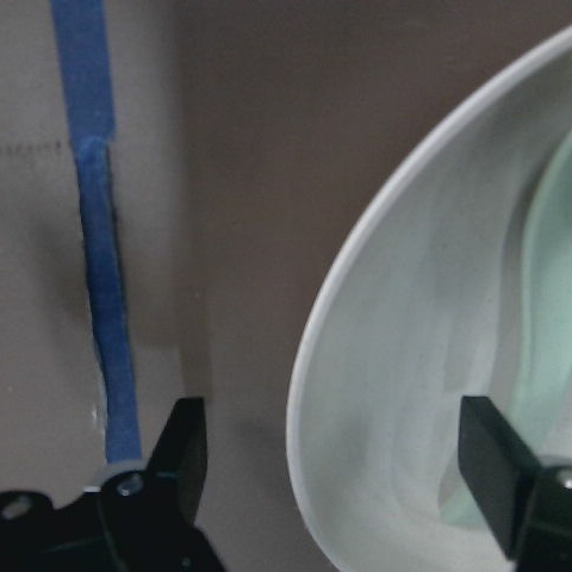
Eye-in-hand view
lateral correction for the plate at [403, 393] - right
